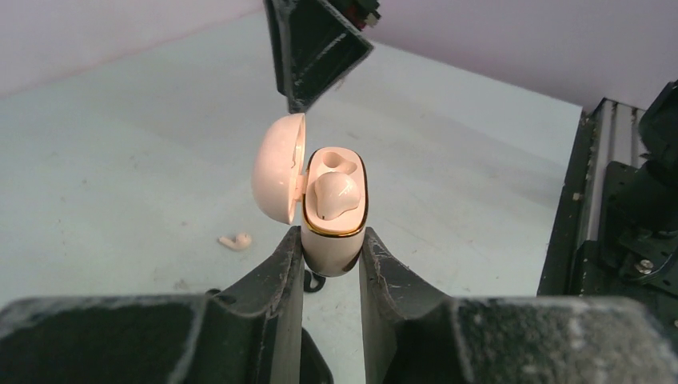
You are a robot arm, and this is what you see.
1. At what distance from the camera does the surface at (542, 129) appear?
I'd say 523 millimeters.
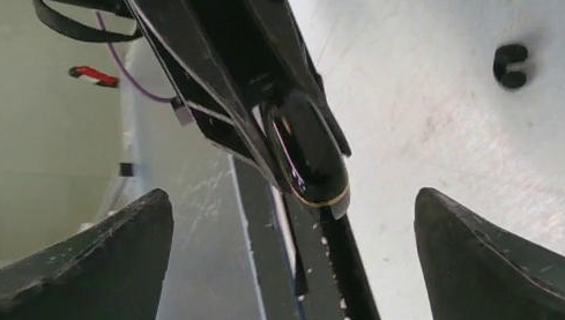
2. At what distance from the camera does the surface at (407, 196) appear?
I'd say 345 millimeters.
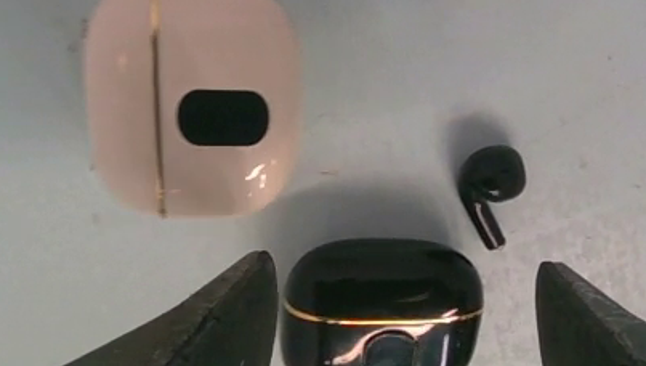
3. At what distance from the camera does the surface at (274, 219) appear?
I'd say 184 millimeters.
